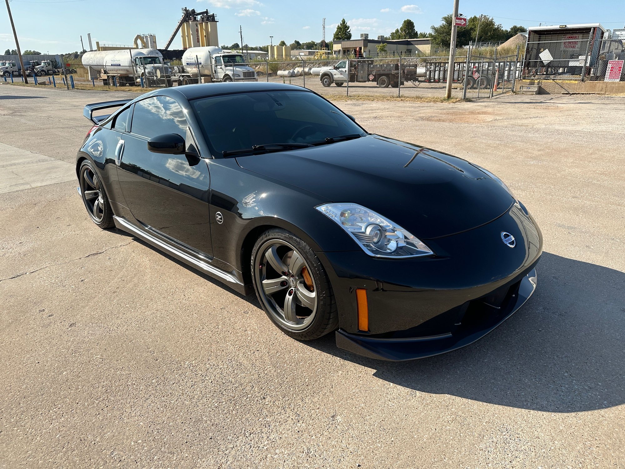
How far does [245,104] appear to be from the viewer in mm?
3557

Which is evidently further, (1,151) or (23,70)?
(23,70)

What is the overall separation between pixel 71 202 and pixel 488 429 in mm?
5583

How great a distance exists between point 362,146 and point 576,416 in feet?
7.21

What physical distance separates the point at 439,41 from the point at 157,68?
150 ft

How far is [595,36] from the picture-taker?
2112 centimetres

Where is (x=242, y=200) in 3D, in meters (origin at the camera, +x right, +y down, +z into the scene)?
(-0.43, -0.21, 2.78)

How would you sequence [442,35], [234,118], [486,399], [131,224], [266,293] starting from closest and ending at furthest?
[486,399] < [266,293] < [234,118] < [131,224] < [442,35]

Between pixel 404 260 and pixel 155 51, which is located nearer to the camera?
pixel 404 260

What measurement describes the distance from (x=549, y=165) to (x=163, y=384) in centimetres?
665

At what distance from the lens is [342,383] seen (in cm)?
241

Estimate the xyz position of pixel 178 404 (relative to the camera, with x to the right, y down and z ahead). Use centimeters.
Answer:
(-68, 86, 230)

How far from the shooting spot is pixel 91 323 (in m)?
3.07

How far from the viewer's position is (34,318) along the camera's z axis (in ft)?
10.4

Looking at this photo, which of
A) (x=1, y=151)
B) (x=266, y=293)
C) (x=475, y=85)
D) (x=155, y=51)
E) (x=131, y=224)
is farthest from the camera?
(x=155, y=51)

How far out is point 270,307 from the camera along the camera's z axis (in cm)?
288

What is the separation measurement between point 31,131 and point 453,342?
1316 cm

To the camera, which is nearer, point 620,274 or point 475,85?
point 620,274

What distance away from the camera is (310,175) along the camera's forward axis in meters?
2.76

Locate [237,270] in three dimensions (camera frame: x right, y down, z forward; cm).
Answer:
(-49, 24, 296)

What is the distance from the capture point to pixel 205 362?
8.63ft

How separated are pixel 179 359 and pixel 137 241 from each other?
2.21m

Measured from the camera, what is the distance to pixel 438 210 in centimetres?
258
